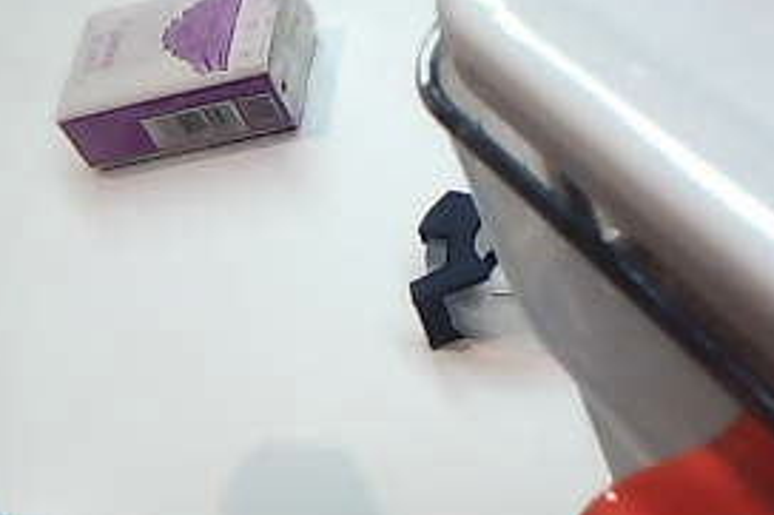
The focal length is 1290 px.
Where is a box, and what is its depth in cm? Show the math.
Location: (192, 69)
Edge pixels: (60, 104), (314, 40)
Size in the image = √((314 - 60)² + (104 - 40)²) = 262 px
Real size ≈ 8.4 cm
Depth = focal length · real size / size in the image = 1290 · 8.4 / 262 = 41.4 cm
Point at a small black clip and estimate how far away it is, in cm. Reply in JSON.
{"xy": [451, 220], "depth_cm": 32.7}
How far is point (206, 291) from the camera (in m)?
0.373
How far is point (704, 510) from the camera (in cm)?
11.9
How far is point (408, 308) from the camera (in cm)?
33.9
